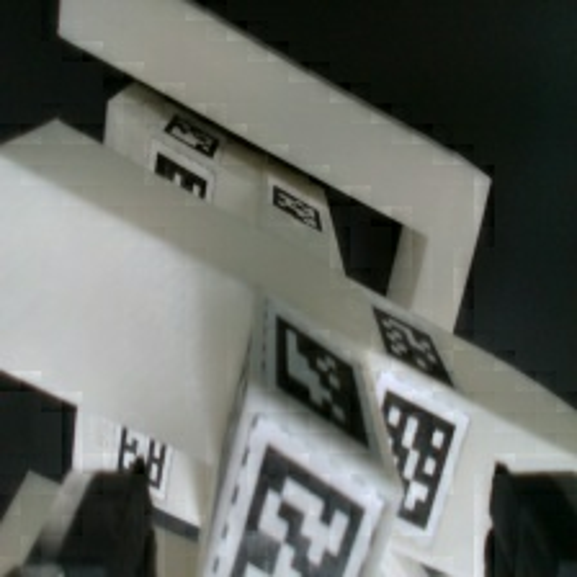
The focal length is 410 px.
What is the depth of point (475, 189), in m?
0.171
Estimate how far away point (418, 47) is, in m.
0.181
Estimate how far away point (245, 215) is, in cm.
16.5
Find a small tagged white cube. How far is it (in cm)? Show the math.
Location: (310, 485)
Endpoints: (231, 436), (396, 475)
Apparent size = sqrt((396 - 231)^2 + (475 - 436)^2) = 170 px
Physical size ≈ 3.1 cm
Distance = focal length * physical size / apparent size = 410 * 3.1 / 170 = 7.5 cm
